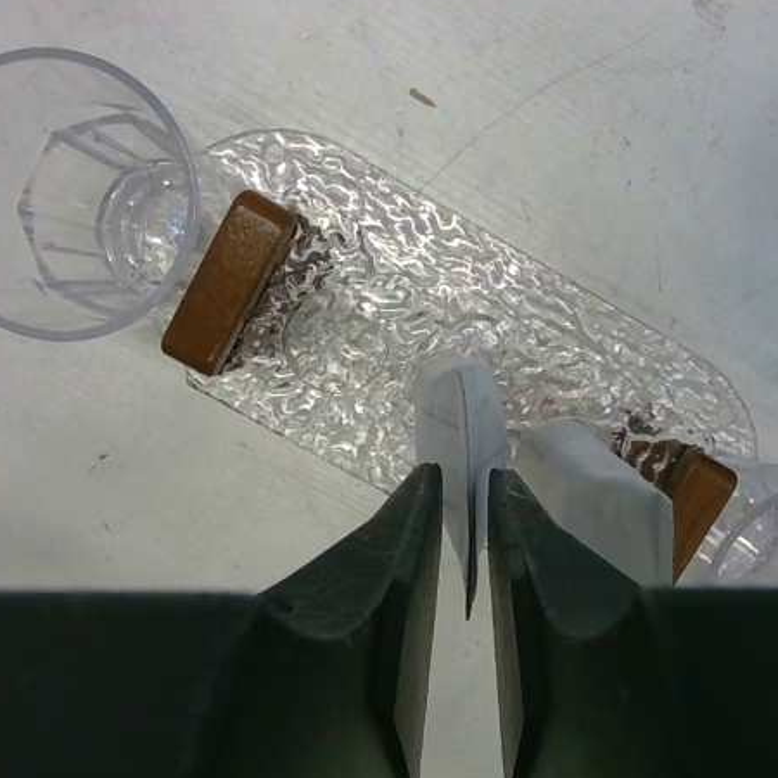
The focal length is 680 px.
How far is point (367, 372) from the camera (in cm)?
29.9
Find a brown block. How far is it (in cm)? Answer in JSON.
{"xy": [249, 244], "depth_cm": 21.2}
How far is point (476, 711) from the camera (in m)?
0.33
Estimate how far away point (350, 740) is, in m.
0.06
